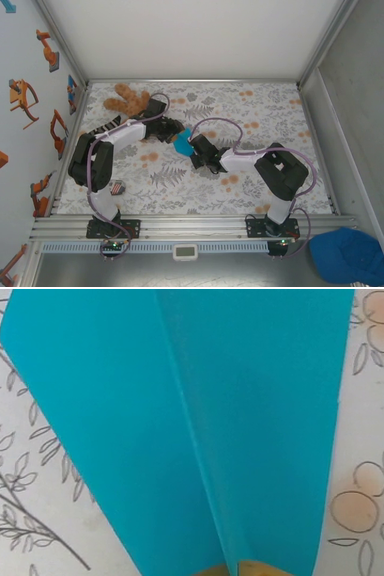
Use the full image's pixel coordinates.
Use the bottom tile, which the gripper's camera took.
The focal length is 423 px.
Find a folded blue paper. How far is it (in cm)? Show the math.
Location: (202, 358)
Opposite edges: (4, 346), (338, 394)
Apparent span = sqrt((338 - 4)**2 + (394 - 346)**2) = 337 px
Actual span ~ 9.6 cm
Distance = focal length * actual span / apparent span = 423 * 9.6 / 337 = 12.0 cm
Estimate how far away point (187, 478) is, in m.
0.110
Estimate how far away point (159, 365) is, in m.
0.116
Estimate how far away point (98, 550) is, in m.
0.109
